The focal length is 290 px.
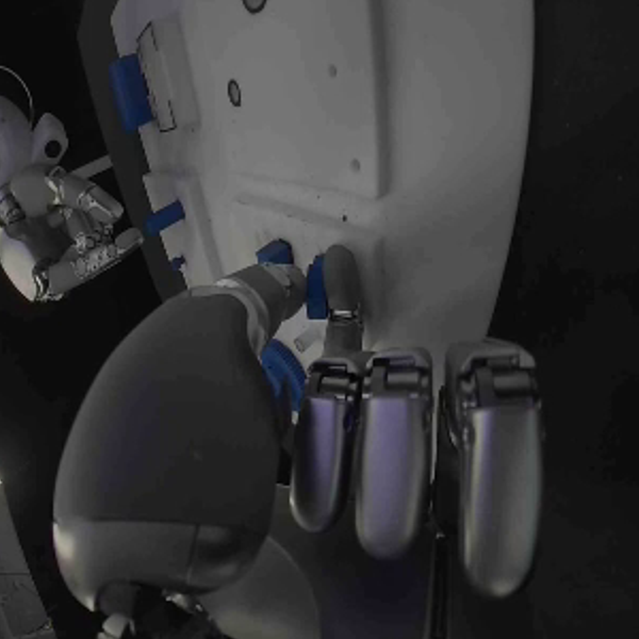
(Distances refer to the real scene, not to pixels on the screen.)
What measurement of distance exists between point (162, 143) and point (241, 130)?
164mm

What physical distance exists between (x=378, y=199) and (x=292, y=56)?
0.200ft

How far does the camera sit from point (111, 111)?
1.195ft

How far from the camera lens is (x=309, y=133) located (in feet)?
0.379

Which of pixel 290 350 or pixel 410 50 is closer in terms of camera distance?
pixel 410 50

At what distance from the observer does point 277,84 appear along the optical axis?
113 mm

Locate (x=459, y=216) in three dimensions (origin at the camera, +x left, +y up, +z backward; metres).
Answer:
(-0.052, 0.030, -0.097)

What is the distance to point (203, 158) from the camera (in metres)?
0.204

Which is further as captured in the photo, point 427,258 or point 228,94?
point 228,94

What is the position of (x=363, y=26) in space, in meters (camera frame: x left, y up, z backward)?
(-0.017, 0.079, -0.078)

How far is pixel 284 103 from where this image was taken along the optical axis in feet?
0.382

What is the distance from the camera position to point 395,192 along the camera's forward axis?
0.365ft

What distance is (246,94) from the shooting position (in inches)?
5.10

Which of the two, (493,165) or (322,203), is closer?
(493,165)

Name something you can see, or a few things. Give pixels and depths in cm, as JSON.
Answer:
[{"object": "small blue peg", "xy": [314, 286], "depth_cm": 14.2}]

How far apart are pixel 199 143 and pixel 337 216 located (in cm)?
13.9

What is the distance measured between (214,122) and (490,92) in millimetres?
171

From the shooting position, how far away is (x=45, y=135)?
18.1 centimetres
